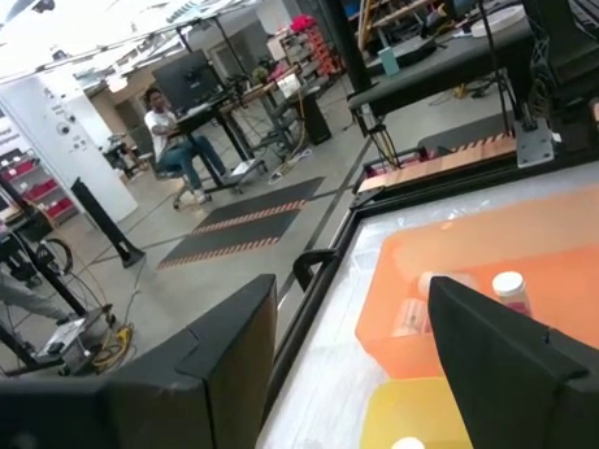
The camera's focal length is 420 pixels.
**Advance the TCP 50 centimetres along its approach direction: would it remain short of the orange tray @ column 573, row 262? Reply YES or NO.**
NO

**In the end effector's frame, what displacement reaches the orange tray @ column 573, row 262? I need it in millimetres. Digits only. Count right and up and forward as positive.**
(259, -137, 303)

